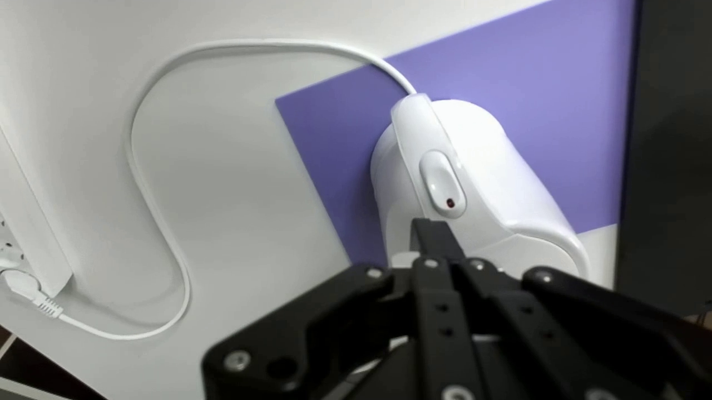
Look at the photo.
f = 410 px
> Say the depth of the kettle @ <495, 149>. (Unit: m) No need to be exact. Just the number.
0.28
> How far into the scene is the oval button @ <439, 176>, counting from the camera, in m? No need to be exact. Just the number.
0.22
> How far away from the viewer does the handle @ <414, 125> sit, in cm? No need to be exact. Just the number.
25
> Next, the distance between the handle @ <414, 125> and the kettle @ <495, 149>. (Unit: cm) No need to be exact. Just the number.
7
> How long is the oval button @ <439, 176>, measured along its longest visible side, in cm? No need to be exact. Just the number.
4
